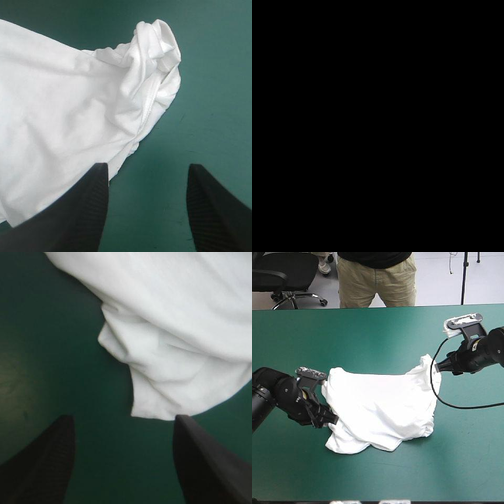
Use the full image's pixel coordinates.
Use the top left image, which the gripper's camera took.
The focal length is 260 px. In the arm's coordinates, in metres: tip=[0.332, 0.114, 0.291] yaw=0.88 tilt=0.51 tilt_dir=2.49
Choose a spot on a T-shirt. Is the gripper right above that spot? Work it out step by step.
T-shirt: pixel (153, 47)
Spot straight below the gripper: (148, 163)
Offset right in the picture ≈ 0.004 m
Offset up in the picture ≈ 0.142 m
Picture right, in the arm's axes = (cos(yaw), sin(yaw)) = (cos(0.88), sin(0.88)) = (0.637, 0.771)
Picture up, in the arm's axes = (-sin(yaw), cos(yaw)) = (-0.771, 0.637)
Move = offset right × picture right + offset up × picture up = 0.004 × (0.637, 0.771) + 0.142 × (-0.771, 0.637) = (-0.107, 0.094) m
New position = tip + move = (0.332, 0.114) + (-0.107, 0.094) = (0.225, 0.208) m
Length of the move = √((-0.107)² + 0.094²) = 0.142 m
Lined up (within 0.02 m)? 0.142 ≥ 0.02, so no
